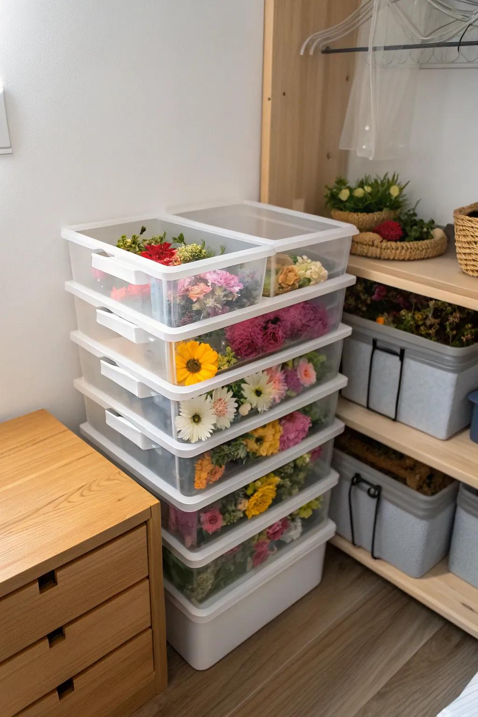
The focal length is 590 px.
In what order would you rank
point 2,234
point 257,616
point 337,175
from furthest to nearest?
point 337,175, point 257,616, point 2,234

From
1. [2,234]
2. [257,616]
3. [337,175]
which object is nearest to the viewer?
[2,234]

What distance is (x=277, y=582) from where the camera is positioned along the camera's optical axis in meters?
1.42

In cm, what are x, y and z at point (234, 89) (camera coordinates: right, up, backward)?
(-1, 64, -140)

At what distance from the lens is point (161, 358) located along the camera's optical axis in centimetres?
106

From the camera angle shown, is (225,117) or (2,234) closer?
(2,234)

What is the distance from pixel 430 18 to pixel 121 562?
136cm

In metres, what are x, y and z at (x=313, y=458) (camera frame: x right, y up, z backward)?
(0.18, -0.24, -1.43)

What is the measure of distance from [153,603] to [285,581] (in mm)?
413

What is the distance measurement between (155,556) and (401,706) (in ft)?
2.11

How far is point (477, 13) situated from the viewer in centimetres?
121

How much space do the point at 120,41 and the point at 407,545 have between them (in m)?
1.30

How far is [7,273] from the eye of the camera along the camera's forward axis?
1163 mm

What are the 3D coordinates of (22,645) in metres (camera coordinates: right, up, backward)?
(-0.34, -0.46, -0.94)

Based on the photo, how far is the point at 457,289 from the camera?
1201mm

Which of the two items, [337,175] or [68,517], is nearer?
[68,517]

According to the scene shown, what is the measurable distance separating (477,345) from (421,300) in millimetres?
169

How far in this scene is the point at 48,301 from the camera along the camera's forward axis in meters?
1.25

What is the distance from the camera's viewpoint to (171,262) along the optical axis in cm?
105

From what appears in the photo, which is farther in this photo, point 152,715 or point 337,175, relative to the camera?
point 337,175

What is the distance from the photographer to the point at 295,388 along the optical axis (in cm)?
128

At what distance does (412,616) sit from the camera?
1481 millimetres

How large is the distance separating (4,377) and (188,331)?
1.56 ft
